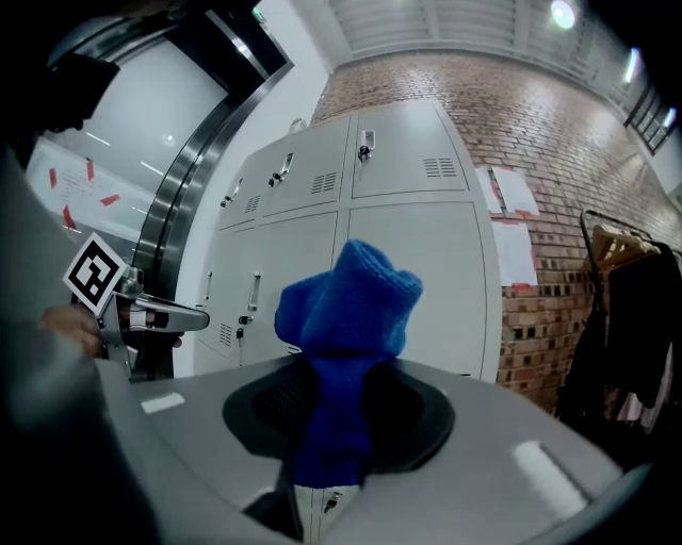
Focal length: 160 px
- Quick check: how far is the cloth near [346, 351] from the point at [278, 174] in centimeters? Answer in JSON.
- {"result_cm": 63.2}
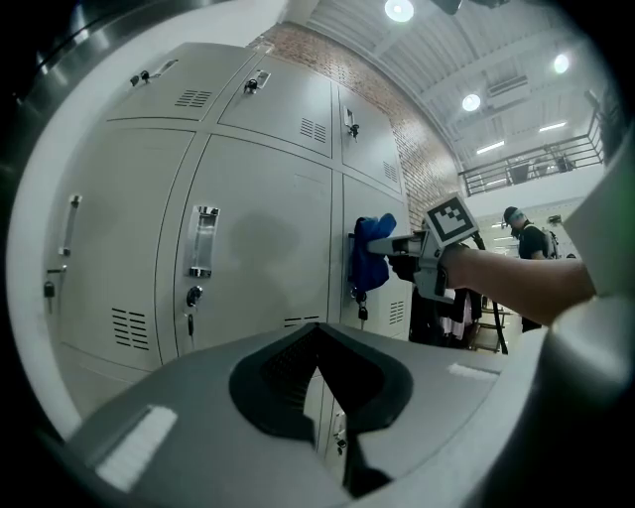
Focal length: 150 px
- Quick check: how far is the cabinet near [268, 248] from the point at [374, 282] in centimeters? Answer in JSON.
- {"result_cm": 21.1}
